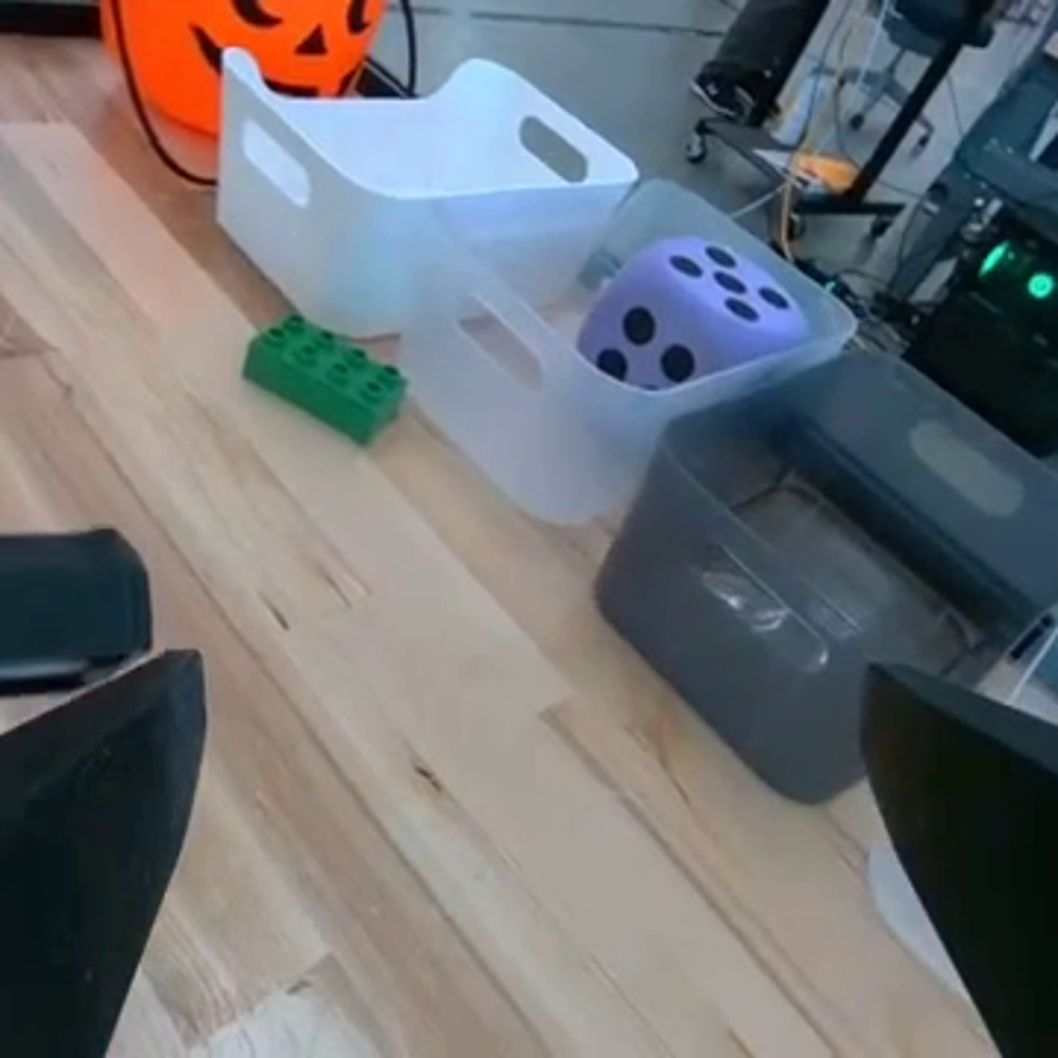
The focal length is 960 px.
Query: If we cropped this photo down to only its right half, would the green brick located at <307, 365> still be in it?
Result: no
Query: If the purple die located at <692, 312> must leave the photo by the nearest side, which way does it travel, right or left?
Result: right
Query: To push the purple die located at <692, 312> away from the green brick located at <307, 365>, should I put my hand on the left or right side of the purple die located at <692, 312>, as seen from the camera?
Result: left
